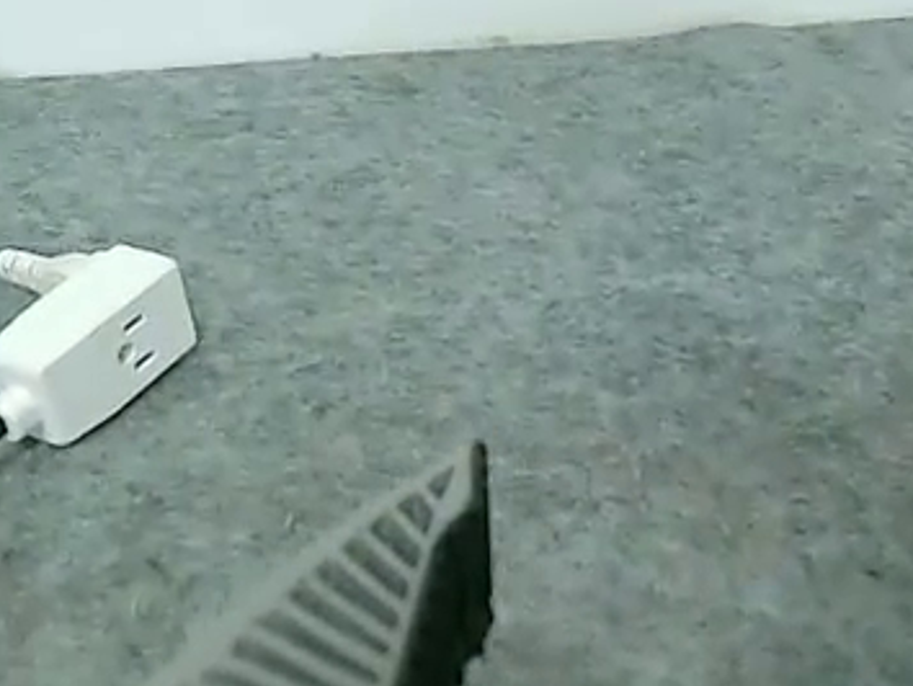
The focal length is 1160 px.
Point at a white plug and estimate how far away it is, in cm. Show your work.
Position in the image: (109, 328)
Endpoints: (3, 419), (177, 269)
Size in pixels = sqrt((177 - 3)^2 + (419 - 269)^2) = 230 px
Physical size ≈ 5.6 cm
Distance from the camera = focal length * physical size / size in pixels = 1160 * 5.6 / 230 = 28.2 cm
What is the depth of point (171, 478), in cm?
28.9
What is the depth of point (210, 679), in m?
0.091
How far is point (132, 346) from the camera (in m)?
0.301
